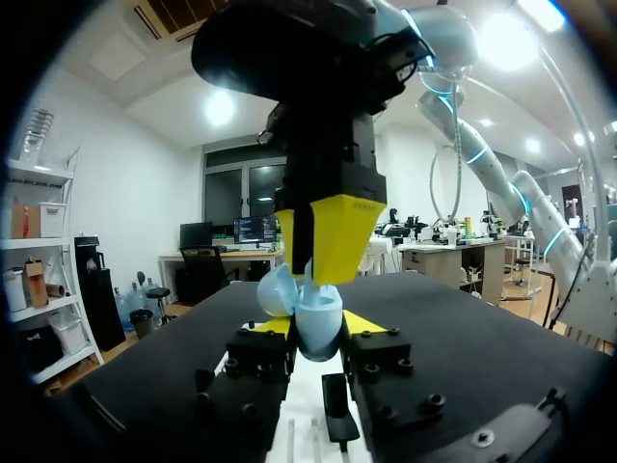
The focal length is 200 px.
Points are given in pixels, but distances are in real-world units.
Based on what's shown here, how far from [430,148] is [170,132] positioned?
3864 mm

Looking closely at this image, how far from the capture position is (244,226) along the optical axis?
2.434 m

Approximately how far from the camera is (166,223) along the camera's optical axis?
218.0 cm

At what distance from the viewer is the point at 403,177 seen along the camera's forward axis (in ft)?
8.731

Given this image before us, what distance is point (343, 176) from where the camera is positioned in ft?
0.230

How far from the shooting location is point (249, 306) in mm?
450

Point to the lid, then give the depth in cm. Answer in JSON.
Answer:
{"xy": [275, 290], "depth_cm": 9.4}

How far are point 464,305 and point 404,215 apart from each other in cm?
256.3

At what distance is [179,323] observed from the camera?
31.5 centimetres

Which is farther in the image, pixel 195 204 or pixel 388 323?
pixel 195 204

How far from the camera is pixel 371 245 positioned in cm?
121.4

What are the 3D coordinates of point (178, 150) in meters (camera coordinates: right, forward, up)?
(-2.102, 2.349, 1.285)

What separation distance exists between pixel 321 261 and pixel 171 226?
2987 millimetres

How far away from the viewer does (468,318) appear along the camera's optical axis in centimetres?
26.5

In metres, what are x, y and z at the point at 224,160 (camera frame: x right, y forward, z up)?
(-1.536, 2.923, 1.235)

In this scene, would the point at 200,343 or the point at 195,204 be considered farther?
the point at 195,204

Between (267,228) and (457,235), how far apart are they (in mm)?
2128

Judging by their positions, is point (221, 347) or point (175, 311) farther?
point (175, 311)
